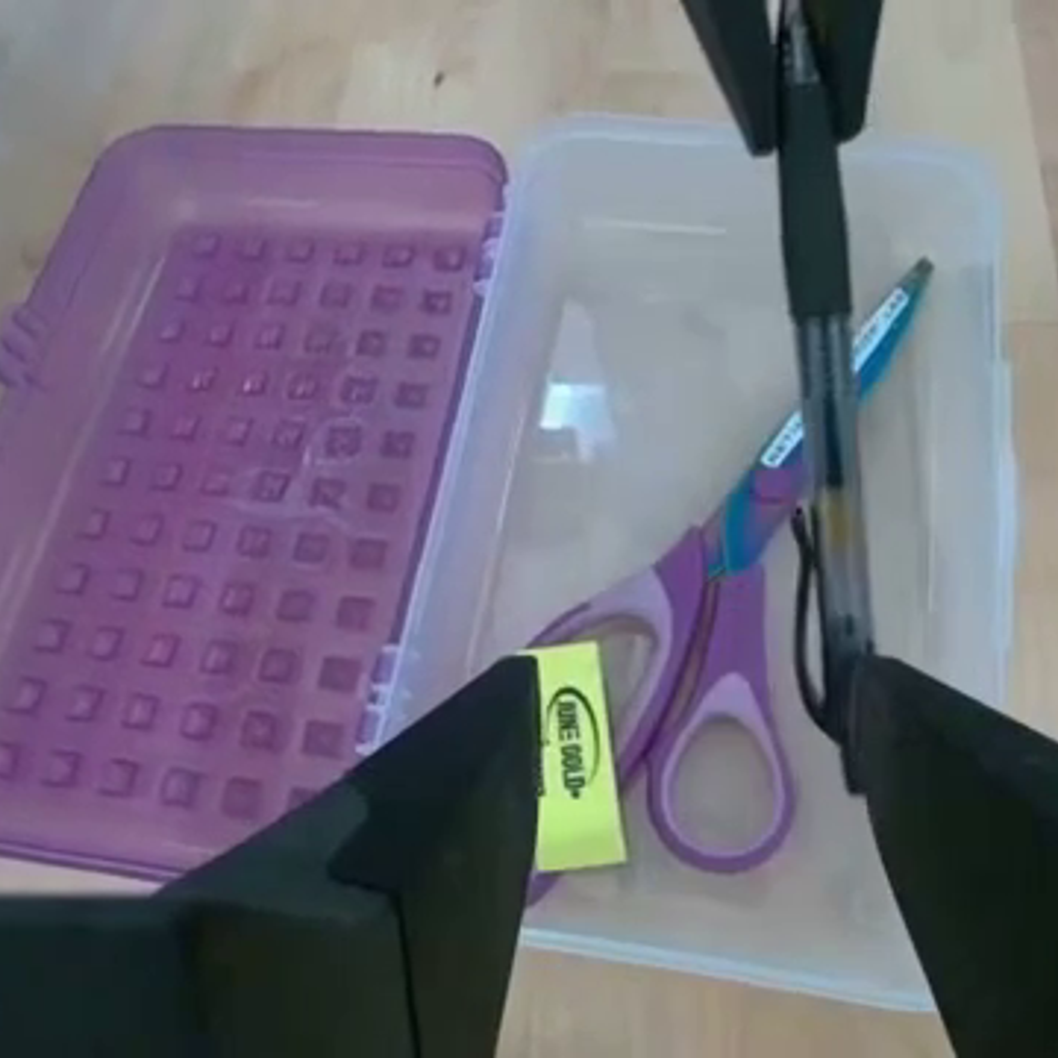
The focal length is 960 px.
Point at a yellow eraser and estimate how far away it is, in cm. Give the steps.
Position in the image: (580, 792)
Opposite edges: (563, 646), (581, 869)
Span in pixels = sqrt((581 - 563)^2 + (869 - 646)^2) = 224 px
Physical span ≈ 4.9 cm
Depth = focal length * physical span / span in pixels = 960 * 4.9 / 224 = 21.0 cm
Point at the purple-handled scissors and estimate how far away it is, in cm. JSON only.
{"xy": [689, 598], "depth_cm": 23.4}
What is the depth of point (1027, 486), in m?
0.251
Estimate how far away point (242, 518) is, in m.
0.267
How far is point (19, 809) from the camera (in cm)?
24.1
